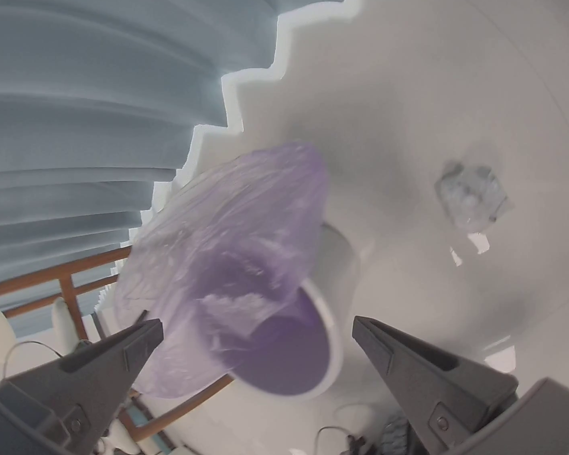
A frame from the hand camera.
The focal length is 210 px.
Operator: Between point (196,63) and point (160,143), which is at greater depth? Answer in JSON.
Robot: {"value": "point (160,143)"}
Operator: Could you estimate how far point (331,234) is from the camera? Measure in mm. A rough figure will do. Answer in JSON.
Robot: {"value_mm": 392}
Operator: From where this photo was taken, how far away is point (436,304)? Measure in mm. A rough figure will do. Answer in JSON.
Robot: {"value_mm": 330}
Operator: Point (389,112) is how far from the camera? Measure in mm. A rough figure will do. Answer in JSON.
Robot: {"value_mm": 320}
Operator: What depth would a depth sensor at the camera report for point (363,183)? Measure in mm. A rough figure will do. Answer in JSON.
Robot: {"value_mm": 367}
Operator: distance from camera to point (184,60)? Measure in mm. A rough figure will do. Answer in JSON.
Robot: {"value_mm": 339}
